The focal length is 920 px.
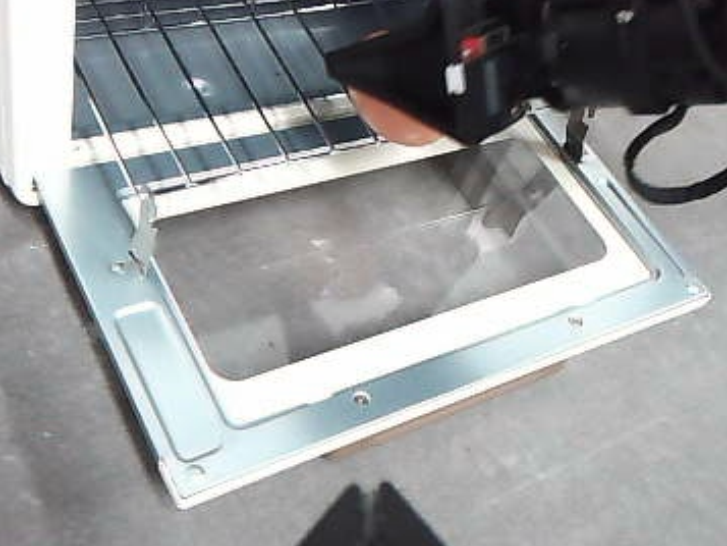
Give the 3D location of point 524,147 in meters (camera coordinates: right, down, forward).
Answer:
(0.099, -0.077, 0.570)

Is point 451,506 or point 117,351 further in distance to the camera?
point 451,506

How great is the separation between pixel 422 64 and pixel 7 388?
0.733 feet

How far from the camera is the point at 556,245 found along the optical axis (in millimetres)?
528

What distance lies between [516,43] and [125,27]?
0.241 meters

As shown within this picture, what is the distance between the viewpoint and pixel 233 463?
34.8 centimetres

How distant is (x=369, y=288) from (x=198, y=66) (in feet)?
0.529

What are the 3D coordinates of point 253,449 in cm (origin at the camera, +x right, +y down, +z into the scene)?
(-4.2, 6.8, 35.4)

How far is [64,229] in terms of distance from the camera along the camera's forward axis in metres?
0.398

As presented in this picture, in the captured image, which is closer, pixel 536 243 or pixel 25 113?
pixel 25 113

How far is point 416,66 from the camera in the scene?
40.8 cm

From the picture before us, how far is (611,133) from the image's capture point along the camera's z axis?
0.603 metres

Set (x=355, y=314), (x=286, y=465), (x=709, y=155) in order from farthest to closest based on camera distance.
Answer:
(x=709, y=155)
(x=355, y=314)
(x=286, y=465)

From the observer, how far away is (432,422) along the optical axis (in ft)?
1.430

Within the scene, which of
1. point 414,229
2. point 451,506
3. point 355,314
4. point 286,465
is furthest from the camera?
point 414,229

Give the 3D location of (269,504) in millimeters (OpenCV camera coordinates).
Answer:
(-39, 98, 389)

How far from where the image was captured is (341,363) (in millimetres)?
390

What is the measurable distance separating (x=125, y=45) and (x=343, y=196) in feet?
0.478

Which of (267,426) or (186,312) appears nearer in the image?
(267,426)

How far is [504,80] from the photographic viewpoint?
38.7 cm

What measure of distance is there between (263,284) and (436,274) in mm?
95

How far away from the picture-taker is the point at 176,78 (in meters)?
0.509

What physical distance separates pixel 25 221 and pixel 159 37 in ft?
0.469
